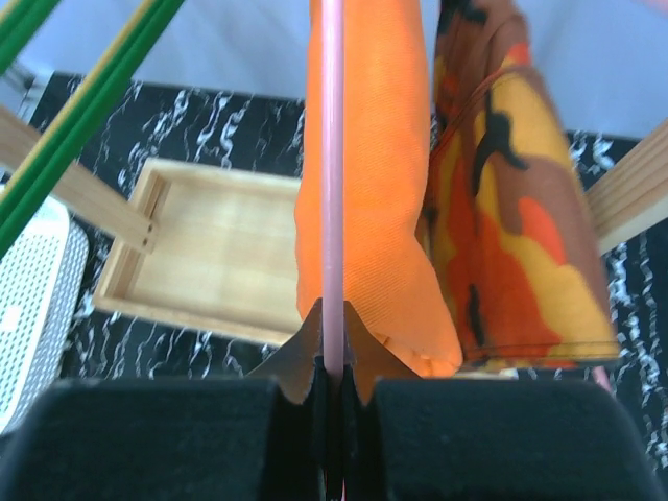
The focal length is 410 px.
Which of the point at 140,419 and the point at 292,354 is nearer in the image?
the point at 140,419

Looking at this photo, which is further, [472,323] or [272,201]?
[272,201]

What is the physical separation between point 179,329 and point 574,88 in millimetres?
661

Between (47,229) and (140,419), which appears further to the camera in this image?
(47,229)

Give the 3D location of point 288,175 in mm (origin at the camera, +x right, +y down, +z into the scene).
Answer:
(-80, -127, 659)

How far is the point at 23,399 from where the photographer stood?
20.22 inches

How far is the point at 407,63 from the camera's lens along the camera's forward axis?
0.194 metres

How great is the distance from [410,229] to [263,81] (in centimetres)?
59.4

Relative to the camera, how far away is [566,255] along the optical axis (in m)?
0.231

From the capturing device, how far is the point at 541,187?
24.6 centimetres

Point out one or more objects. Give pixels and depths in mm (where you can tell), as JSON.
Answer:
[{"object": "patterned garment", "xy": [511, 240], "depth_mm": 252}, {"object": "hanger", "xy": [332, 157]}]

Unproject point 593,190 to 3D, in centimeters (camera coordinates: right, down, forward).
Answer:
(18.6, -4.7, 29.5)

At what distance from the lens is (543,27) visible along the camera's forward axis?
48.9 centimetres

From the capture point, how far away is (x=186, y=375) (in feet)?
1.881

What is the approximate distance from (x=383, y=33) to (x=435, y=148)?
0.204 meters

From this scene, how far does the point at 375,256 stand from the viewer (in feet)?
0.561

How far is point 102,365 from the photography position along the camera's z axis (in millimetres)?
585

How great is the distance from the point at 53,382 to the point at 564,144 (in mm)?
683
